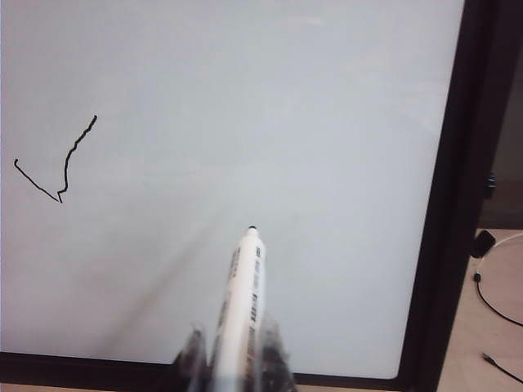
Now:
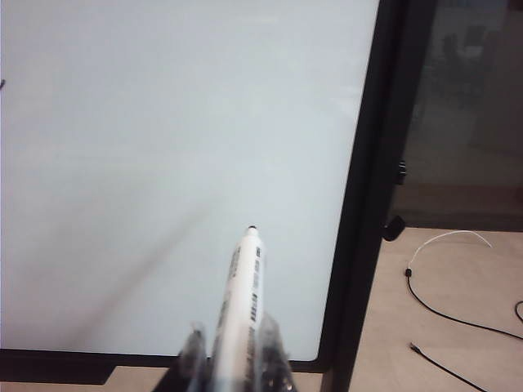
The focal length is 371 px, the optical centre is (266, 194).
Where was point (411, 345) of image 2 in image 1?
[484, 356]
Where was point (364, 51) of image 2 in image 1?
[447, 63]
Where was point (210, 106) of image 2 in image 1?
[287, 128]
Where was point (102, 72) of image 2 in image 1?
[186, 102]
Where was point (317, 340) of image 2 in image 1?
[398, 357]
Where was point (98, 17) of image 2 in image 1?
[182, 52]
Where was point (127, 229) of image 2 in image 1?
[209, 248]
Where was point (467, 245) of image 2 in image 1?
out of view
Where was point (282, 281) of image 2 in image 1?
[360, 297]
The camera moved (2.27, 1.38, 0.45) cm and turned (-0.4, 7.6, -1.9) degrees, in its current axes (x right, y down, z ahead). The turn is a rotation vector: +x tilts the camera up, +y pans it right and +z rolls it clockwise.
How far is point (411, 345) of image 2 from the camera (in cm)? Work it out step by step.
Match in image 1: (484, 356)
Lens distortion: small
Without the rotation = (484, 356) rotated by (0.4, -7.6, 1.9) degrees = (417, 349)
Parallax in x = 417 - 411 = 6 px, too small to triangulate
Depth ≈ 129.8 cm
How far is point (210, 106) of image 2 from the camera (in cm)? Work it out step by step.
Match in image 1: (287, 128)
Lens distortion: small
Without the rotation = (287, 128) rotated by (0.4, -7.6, 1.9) degrees = (240, 125)
Parallax in x = 240 - 210 = 30 px
Pixels from centre = 240 - 266 = -26 px
Depth = (focal length × move right - pixels from centre × move ahead) / parallax = (371 × 2.27 - (-26) × 0.45) / 30 = (842.17 - (-11.7)) / 30 = 853.87 / 30 = 28.5 cm
